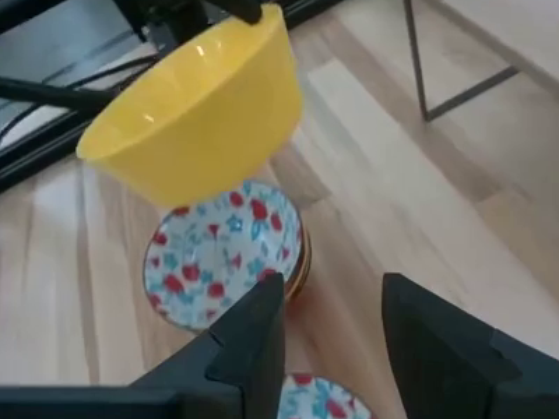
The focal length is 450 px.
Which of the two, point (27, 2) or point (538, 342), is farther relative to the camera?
point (27, 2)

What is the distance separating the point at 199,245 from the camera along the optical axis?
1.203 feet

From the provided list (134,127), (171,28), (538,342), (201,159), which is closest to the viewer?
(201,159)

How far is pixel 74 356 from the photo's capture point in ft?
1.401

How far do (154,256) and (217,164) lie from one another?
0.565 ft

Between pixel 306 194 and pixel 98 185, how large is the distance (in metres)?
0.283

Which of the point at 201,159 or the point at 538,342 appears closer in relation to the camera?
the point at 201,159

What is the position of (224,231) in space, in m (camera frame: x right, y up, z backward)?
(-0.045, -0.018, -0.372)

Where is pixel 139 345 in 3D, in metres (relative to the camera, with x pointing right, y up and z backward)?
(-0.125, -0.122, -0.409)

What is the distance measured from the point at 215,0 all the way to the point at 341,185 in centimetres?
22.9

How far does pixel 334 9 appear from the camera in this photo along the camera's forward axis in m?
0.611

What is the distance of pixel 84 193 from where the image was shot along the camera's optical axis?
1.872 ft

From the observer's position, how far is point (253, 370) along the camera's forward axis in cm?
6.4

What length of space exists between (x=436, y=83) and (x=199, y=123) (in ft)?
1.182

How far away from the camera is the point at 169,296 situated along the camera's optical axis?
327 mm

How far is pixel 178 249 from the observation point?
356mm

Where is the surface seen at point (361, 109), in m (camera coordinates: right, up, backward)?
(0.087, 0.106, -0.481)

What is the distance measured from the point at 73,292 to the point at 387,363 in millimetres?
331

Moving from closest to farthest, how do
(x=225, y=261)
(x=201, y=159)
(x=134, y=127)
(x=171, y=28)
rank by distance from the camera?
(x=201, y=159) < (x=134, y=127) < (x=225, y=261) < (x=171, y=28)

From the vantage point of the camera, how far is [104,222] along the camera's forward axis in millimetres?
523

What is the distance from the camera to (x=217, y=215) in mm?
367

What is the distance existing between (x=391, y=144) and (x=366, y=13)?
0.235 m

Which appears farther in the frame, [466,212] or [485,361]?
[466,212]
